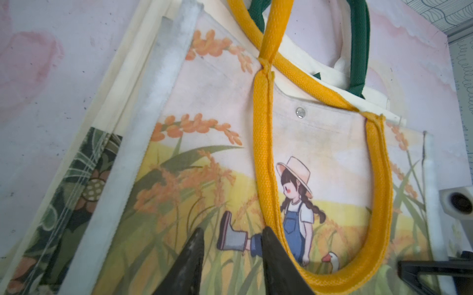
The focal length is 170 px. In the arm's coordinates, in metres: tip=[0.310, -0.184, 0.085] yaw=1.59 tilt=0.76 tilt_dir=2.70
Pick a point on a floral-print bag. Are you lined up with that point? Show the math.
Floral-print bag: at (84, 189)
Going straight down, the gripper lands at: (213, 220)
Offset right in the picture: about -0.089 m
Offset up in the picture: about 0.025 m
Picture right, in the arm's axes = (cos(yaw), sin(yaw)) = (cos(1.59), sin(1.59)) = (-0.019, 1.000)
Picture up, in the arm's axes = (-sin(yaw), cos(yaw)) = (-1.000, -0.019)
Move = offset right * picture right + offset up * picture up = -0.089 * (-0.019, 1.000) + 0.025 * (-1.000, -0.019) = (-0.023, -0.089) m
Target = tip + move = (0.310, -0.184) + (-0.023, -0.089) = (0.287, -0.273) m
Distance to move = sqrt((-0.023)^2 + (-0.089)^2) = 0.092 m
Lined up (within 0.02 m)? 0.092 >= 0.02, so no
